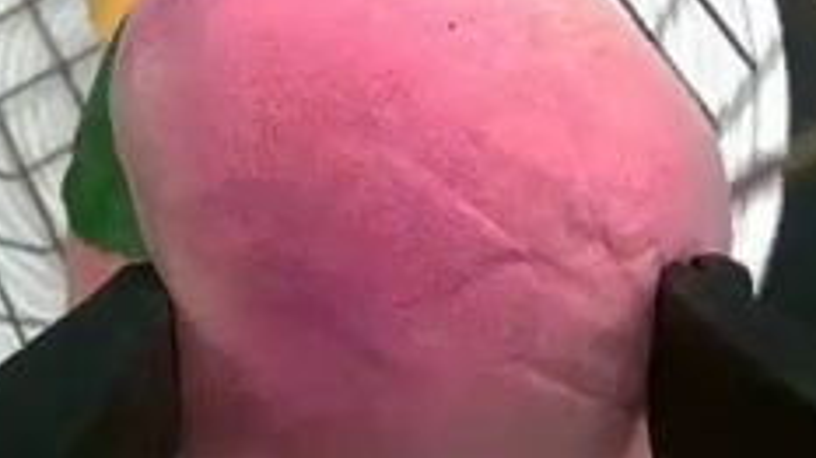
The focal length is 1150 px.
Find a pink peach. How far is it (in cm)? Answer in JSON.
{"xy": [408, 260], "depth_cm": 9.8}
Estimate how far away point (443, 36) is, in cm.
10.4
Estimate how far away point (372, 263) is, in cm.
9.8
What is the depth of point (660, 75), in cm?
11.1
